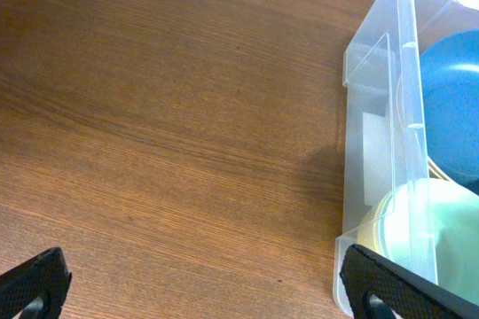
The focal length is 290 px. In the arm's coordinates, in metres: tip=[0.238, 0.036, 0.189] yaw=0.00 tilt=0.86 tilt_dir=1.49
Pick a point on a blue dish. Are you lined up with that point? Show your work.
Blue dish: pixel (457, 58)
Going straight down, the gripper lands at: (187, 274)
Offset right in the image ≈ 0.311 m
Offset up in the image ≈ 0.240 m
Image right, in the arm's axes = (cos(yaw), sin(yaw)) = (cos(0.00), sin(0.00)) = (1.000, 0.000)
Image up, in the arm's axes = (-sin(yaw), cos(yaw)) = (0.000, 1.000)
Move = offset right * image right + offset up * image up = 0.311 * (1.000, 0.000) + 0.240 * (0.000, 1.000) = (0.311, 0.240) m
Goal = tip + move = (0.238, 0.036) + (0.311, 0.240) = (0.549, 0.276) m
Length of the move = sqrt(0.311^2 + 0.240^2) = 0.393 m
Lined up (within 0.02 m)? 0.393 >= 0.02, so no
